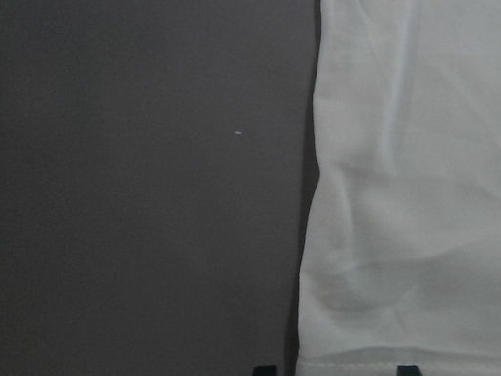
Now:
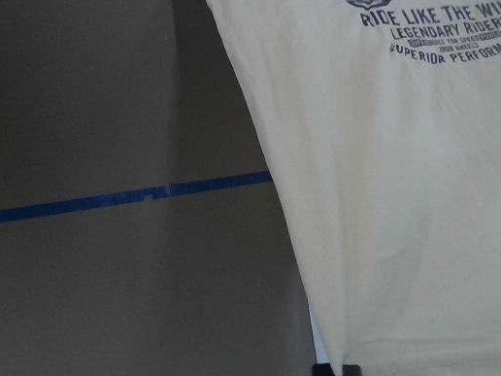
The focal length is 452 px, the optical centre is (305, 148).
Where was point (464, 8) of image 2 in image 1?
out of view
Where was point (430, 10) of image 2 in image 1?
out of view
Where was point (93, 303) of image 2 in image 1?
out of view
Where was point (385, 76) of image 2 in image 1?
out of view
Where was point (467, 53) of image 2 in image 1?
out of view
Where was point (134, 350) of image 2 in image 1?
out of view
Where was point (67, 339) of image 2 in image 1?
out of view
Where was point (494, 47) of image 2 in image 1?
out of view
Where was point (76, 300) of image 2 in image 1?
out of view
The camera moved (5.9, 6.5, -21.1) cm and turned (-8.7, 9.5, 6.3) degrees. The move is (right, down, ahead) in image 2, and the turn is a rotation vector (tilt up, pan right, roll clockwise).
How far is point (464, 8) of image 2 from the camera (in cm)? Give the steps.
Same point in image 1: out of view, so can't triangulate
Depth ~ 40.5 cm
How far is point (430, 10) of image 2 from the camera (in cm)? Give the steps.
Same point in image 1: out of view, so can't triangulate
Depth ~ 39.5 cm
